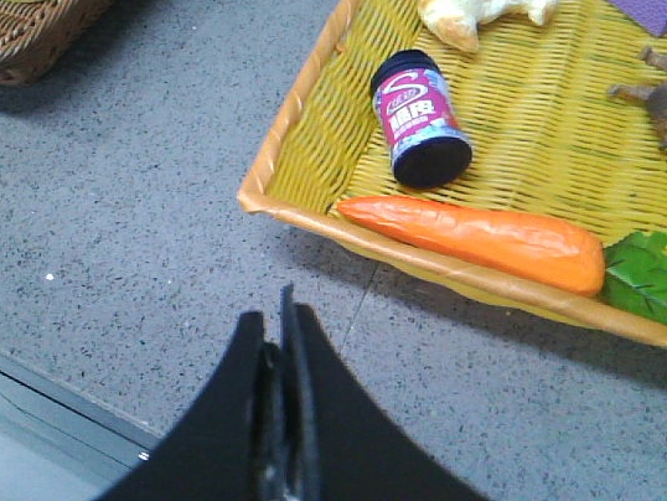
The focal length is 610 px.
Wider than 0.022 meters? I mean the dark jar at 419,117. yes
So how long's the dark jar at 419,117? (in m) 0.090 meters or so.
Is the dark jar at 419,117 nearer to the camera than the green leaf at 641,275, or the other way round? Closer: the green leaf
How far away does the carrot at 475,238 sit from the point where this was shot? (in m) 0.325 meters, roughly.
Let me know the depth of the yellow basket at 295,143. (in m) That's 0.352 meters.
